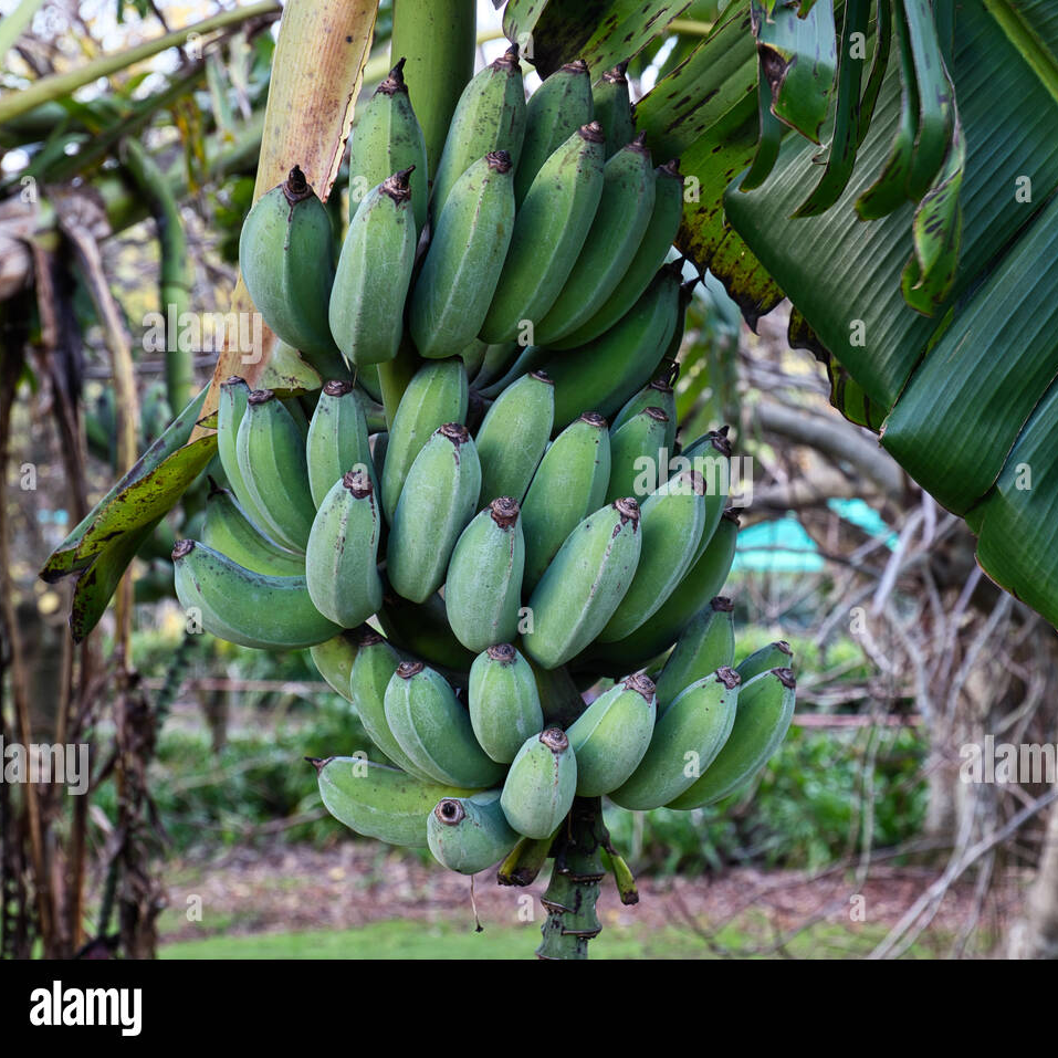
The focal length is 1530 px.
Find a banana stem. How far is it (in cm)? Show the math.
Pixel: (574, 884)
Edge pixels: (563, 957), (588, 798)
Size in pixels = √((588 - 563)² + (957 - 798)²) = 161 px
True size ≈ 9.0 cm
Depth = focal length × true size / size in pixels = 1530 × 9.0 / 161 = 85.5 cm
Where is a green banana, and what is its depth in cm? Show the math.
Pixel: (545, 238)
Edge pixels: (505, 341), (594, 123)
Size in pixels = √((594 - 505)² + (341 - 123)²) = 235 px
True size ≈ 13.9 cm
Depth = focal length × true size / size in pixels = 1530 × 13.9 / 235 = 90.5 cm
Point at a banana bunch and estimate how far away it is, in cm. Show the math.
Pixel: (491, 479)
Edge pixels: (399, 65), (536, 858)
Size in pixels = √((536 - 399)² + (858 - 65)²) = 805 px
True size ≈ 47.0 cm
Depth = focal length × true size / size in pixels = 1530 × 47.0 / 805 = 89.3 cm
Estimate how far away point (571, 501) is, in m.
0.885
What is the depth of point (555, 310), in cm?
93.3
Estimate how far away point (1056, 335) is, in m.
1.084
